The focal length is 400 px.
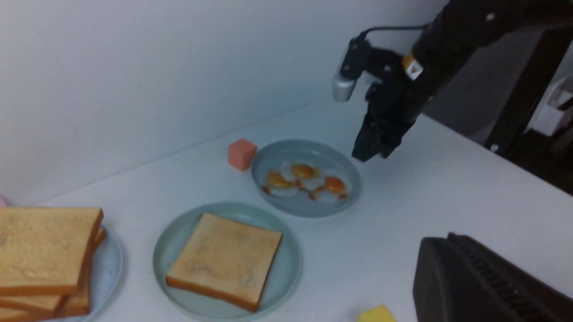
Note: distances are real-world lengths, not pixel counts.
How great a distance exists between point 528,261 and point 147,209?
1.896ft

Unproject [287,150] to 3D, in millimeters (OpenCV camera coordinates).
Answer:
(-3, -28, 748)

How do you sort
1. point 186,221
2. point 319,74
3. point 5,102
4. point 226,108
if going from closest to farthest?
point 5,102
point 186,221
point 226,108
point 319,74

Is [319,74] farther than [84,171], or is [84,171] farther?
[319,74]

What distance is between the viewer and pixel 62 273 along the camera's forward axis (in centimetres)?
43.2

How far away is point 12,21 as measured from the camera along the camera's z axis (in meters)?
0.443

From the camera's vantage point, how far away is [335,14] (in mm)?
799

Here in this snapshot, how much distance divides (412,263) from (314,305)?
0.169m

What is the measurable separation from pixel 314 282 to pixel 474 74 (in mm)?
1163

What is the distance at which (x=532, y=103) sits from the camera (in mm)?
843

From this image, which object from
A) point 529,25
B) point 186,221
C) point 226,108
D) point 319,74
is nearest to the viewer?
point 529,25

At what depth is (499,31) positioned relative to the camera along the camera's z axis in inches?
14.74

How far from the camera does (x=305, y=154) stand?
75.1 cm

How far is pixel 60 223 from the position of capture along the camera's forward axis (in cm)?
48.6

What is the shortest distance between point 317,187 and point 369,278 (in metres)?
0.185

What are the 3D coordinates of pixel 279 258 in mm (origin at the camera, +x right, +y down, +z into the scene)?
(-14, 127, 551)

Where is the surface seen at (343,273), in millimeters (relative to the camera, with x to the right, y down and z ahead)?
(73, 146, 550)

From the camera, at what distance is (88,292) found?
0.454 meters

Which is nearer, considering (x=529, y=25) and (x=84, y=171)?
(x=529, y=25)

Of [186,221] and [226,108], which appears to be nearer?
[186,221]

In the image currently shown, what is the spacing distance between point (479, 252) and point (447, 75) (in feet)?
1.199

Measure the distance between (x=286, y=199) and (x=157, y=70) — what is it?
27.7 centimetres

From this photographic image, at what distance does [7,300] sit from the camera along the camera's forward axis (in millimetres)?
414
